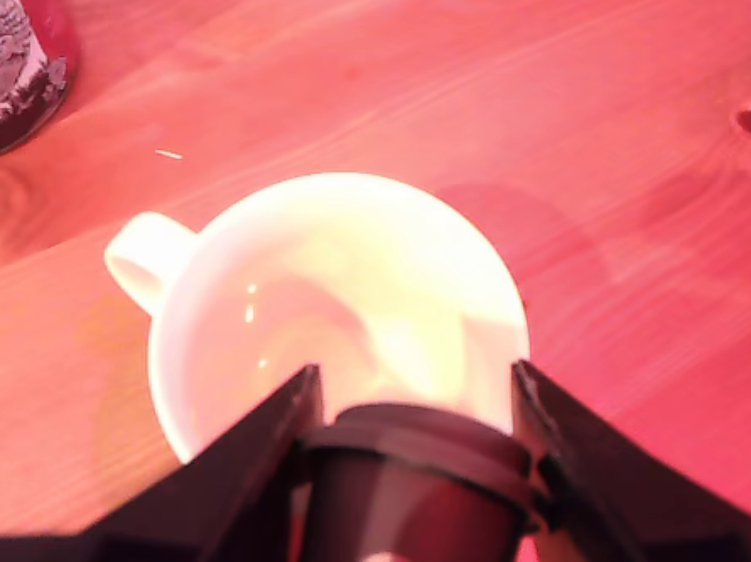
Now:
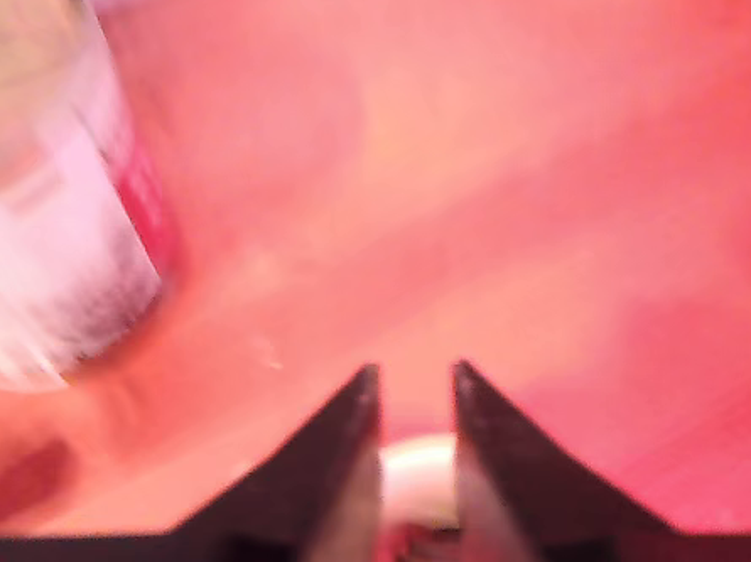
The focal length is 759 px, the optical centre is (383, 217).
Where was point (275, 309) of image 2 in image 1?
[175, 104]
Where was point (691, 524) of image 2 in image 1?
[586, 304]
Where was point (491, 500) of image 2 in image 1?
on the gripper
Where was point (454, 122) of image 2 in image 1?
out of view
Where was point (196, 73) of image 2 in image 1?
out of view
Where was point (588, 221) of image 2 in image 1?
[502, 33]
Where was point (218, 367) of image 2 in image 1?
[112, 156]
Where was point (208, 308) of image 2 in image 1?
[102, 100]
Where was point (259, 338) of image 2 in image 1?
[156, 130]
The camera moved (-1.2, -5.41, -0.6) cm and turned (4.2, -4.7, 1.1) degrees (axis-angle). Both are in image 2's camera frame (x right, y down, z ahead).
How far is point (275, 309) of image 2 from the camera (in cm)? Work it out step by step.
Same point in image 1: (175, 104)
Lens distortion: small
Without the rotation = (175, 104) rotated by (-4.2, 4.7, -1.1) degrees = (240, 165)
Disparity in y = 165 - 309 = -144 px
Pixels from centre = 165 - 217 = -52 px
Depth = (focal length · move down - pixels from centre · move ahead) / disparity = (759 · (-5.41) - (-52) · (-0.6)) / (-144) = (-4106.19 - 31.2) / (-144) = -4137.39 / (-144) = 28.7 cm
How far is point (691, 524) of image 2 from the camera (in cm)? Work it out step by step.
Same point in image 1: (586, 304)
Lens distortion: small
Without the rotation = (586, 304) rotated by (-4.2, 4.7, -1.1) degrees = (659, 359)
Disparity in y = 359 - 524 = -165 px
Pixels from centre = 359 - 217 = 142 px
Depth = (focal length · move down - pixels from centre · move ahead) / disparity = (759 · (-5.41) - 142 · (-0.6)) / (-165) = (-4106.19 - (-85.2)) / (-165) = -4020.99 / (-165) = 24.4 cm
